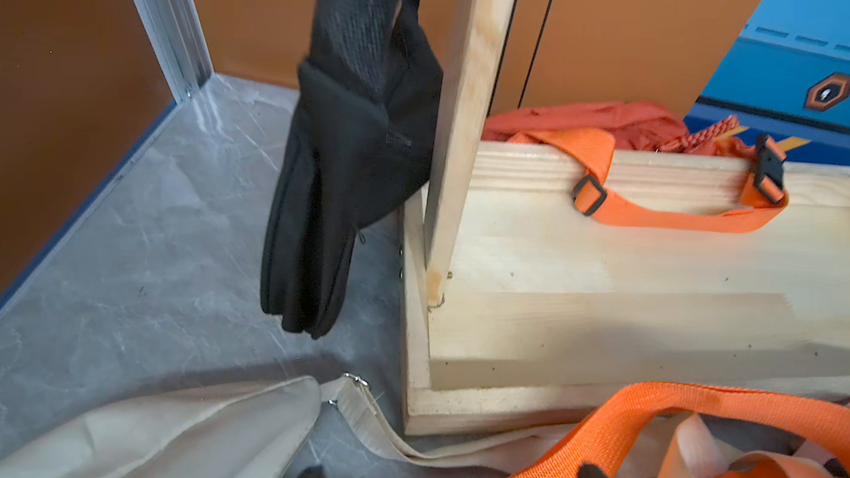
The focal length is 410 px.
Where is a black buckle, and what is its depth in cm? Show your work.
Position in the image: (769, 162)
Opposite edges: (766, 134), (770, 203)
Size in pixels = √((770 - 766)² + (203 - 134)²) = 69 px
True size ≈ 6.7 cm
Distance from the camera = focal length × true size / size in pixels = 410 × 6.7 / 69 = 39.8 cm
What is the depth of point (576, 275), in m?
0.378
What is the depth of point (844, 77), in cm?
45.2
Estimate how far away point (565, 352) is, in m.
0.334
